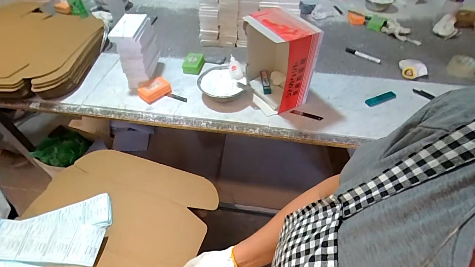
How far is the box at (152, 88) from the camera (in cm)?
83.8
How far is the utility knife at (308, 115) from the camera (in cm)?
79.7
